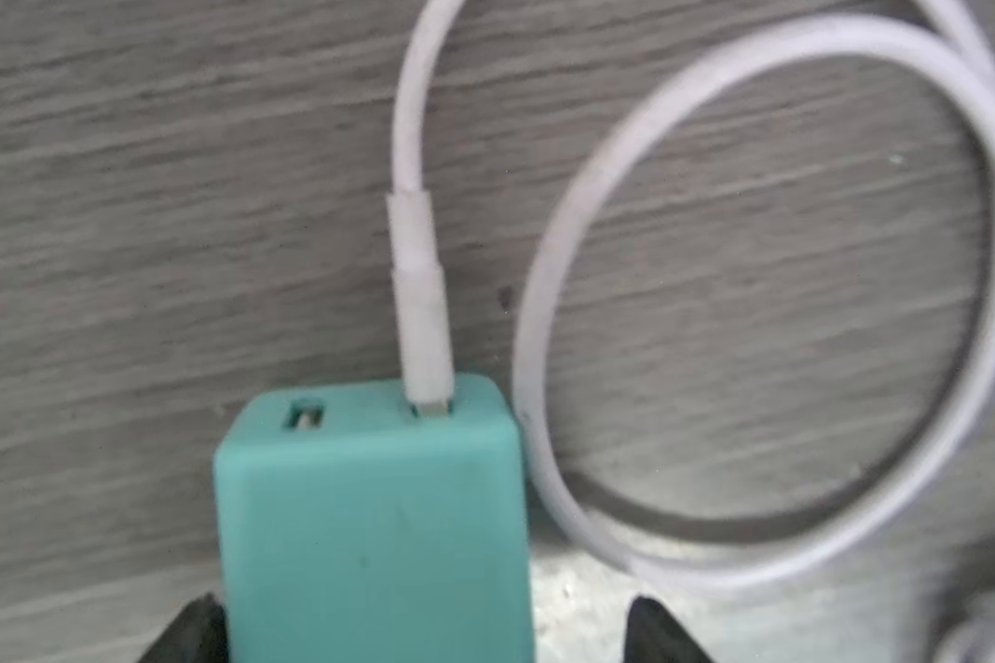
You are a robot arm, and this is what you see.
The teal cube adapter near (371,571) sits 0.030 m from the gripper's fingertips.
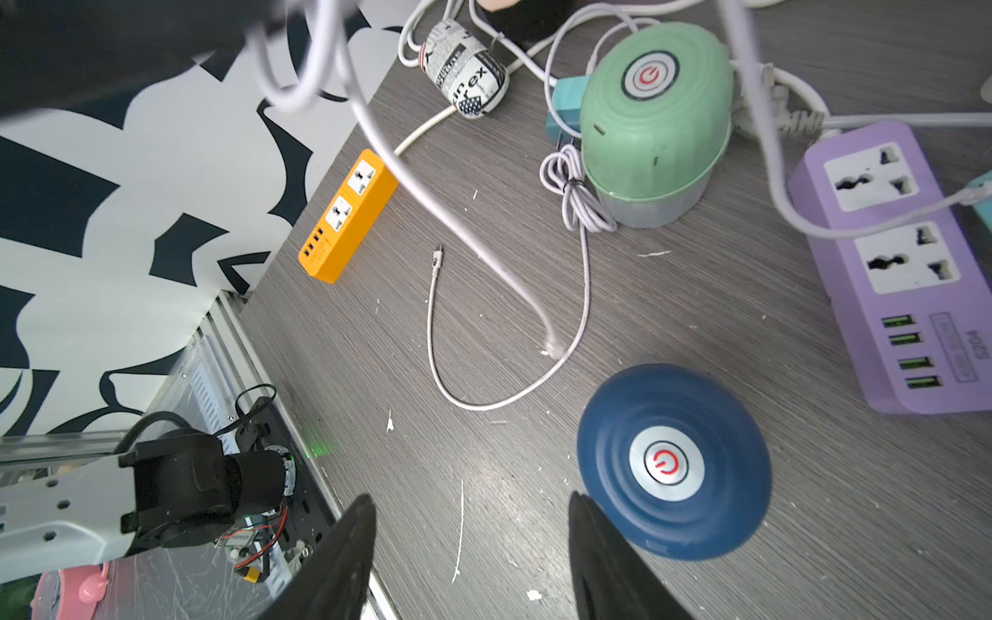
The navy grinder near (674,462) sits 0.104 m from the gripper's fingertips.
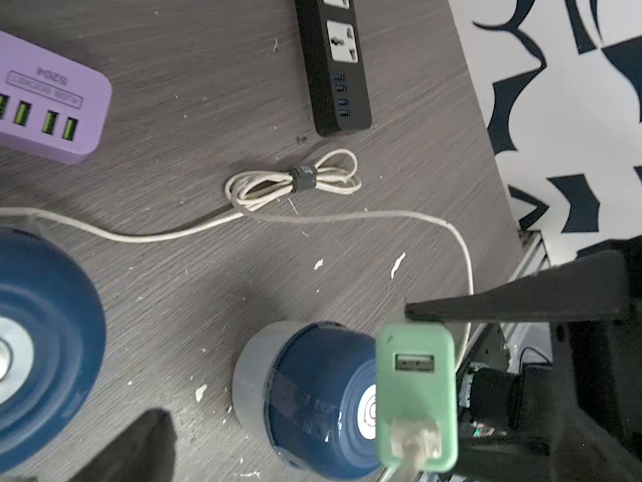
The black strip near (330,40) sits 0.345 m from the gripper's fingertips.
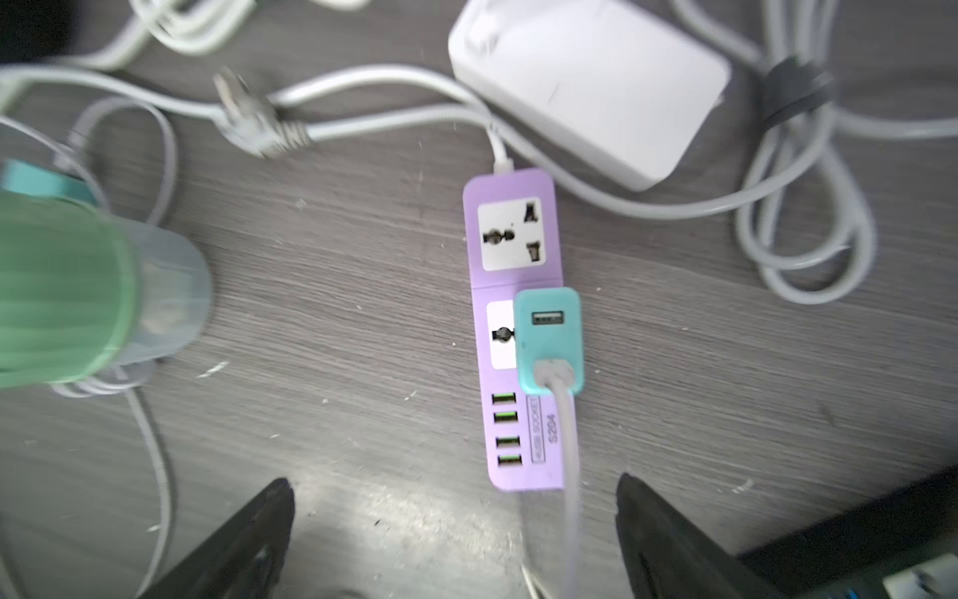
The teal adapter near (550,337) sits 0.069 m from the gripper's fingertips.
